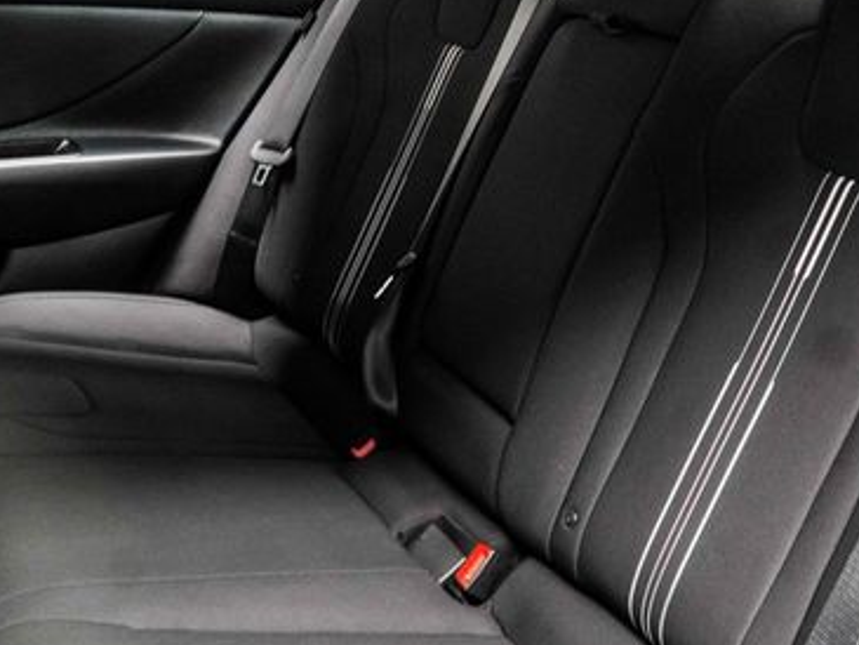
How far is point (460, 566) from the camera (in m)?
1.096
